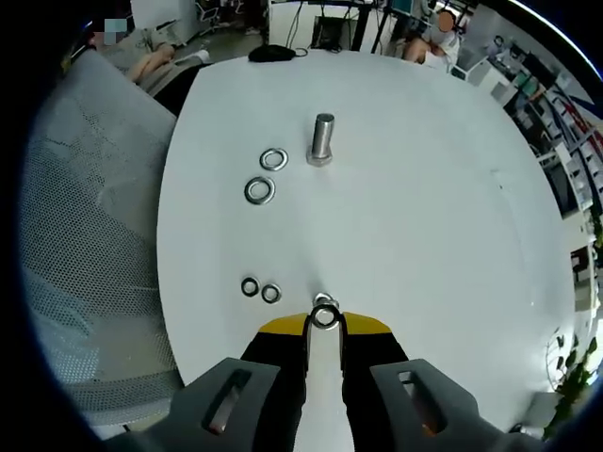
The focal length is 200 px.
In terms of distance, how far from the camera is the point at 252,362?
0.062 meters

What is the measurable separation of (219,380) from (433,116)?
483 mm

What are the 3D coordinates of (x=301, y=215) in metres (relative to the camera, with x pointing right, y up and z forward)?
(-0.016, 0.012, 0.218)

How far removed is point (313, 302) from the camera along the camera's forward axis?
0.188 metres

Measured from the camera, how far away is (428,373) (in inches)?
1.88

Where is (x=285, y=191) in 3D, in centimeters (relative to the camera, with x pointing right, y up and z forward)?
(-3.5, 4.0, 22.6)

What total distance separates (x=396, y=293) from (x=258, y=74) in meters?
0.455

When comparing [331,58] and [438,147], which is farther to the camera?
[331,58]

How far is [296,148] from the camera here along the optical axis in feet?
0.816

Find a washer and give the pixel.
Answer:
[325, 316]

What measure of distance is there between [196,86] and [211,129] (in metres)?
0.195

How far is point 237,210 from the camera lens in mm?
213

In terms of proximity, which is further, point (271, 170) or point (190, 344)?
point (271, 170)

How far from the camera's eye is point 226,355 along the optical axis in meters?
0.160

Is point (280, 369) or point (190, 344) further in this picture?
point (190, 344)

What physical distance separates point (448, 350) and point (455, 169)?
0.282m

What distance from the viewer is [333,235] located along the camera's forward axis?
0.213 meters

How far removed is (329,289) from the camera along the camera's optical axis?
194 millimetres
